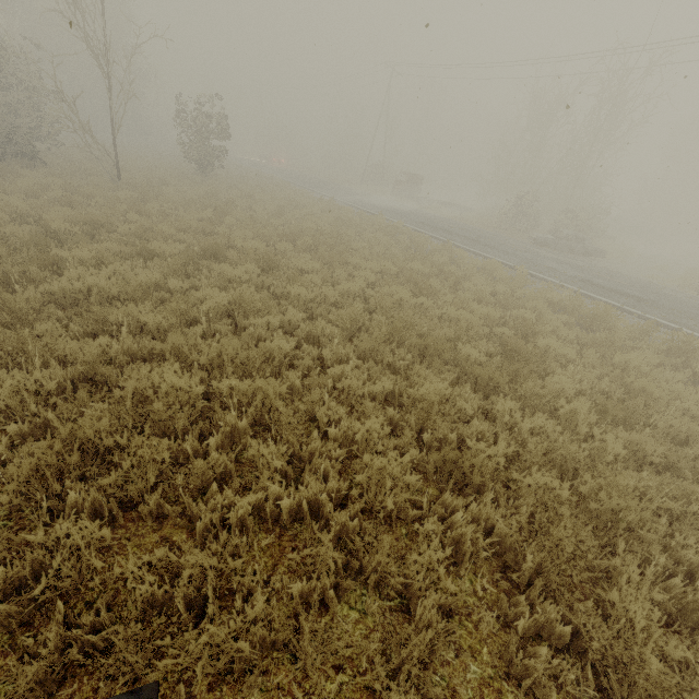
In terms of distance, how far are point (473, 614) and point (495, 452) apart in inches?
63.9

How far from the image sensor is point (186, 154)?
22.3 m

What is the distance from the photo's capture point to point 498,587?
3.29 meters

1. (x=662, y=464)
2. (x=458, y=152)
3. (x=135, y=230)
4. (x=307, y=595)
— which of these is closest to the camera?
(x=307, y=595)

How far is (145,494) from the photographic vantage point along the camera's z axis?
3283mm

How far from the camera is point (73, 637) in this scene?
2.35 m

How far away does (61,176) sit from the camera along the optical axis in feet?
48.1

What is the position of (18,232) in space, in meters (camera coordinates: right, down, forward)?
(-7.69, -2.72, 8.11)

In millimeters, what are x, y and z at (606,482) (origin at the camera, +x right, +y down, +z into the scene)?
(2869, 1480, 3898)

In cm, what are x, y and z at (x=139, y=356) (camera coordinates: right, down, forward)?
(-313, 11, 520)

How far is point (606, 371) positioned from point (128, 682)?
29.4ft

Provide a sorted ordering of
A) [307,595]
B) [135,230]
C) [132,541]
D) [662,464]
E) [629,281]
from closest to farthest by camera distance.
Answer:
1. [307,595]
2. [132,541]
3. [662,464]
4. [135,230]
5. [629,281]

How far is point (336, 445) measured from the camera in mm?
4219

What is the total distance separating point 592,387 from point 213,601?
7012 millimetres

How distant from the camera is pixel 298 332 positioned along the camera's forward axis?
645 cm

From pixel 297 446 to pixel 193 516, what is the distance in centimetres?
123

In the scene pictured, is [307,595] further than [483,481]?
No

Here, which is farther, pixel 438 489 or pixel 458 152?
pixel 458 152

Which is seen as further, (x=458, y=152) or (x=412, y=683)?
(x=458, y=152)

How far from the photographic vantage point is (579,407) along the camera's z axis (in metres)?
5.15

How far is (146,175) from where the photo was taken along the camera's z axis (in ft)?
63.1
